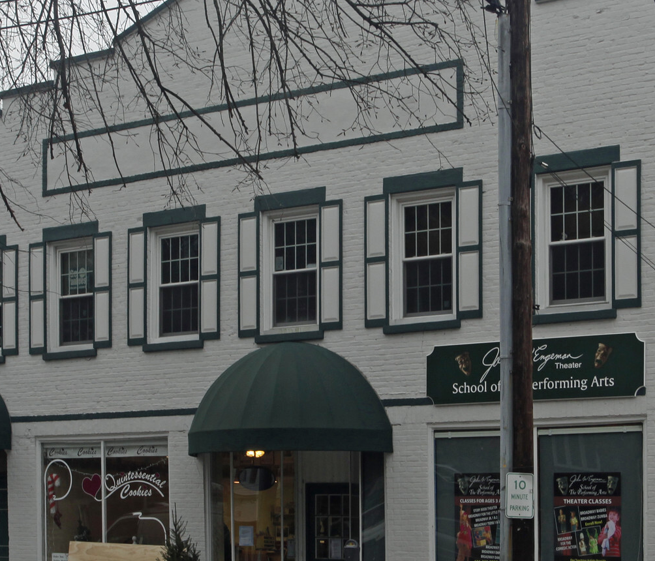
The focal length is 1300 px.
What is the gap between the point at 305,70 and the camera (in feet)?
59.8

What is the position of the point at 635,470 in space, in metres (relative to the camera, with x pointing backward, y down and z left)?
(-15.08, 2.23, -3.62)

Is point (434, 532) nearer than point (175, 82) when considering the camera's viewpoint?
Yes

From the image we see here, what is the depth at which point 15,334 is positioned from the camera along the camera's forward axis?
68.5 ft

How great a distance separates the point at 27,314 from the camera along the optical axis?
20735mm

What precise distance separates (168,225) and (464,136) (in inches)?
196

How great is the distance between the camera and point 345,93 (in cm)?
1777

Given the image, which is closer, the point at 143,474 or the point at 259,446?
the point at 259,446

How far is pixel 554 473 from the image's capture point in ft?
51.4

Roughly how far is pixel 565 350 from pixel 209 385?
5.40 m

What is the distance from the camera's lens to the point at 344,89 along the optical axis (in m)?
17.5

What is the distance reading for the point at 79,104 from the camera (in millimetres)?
19444

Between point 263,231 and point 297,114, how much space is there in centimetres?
234

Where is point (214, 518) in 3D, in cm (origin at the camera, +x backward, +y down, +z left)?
(-1841, 338, 160)

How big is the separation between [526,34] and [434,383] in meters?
5.14

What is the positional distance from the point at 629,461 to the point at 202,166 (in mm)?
7504

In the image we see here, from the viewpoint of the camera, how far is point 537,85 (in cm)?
1615

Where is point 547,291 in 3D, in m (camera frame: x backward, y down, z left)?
(-15.91, 0.13, -2.72)

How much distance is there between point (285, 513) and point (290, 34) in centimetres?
1177

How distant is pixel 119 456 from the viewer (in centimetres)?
1959
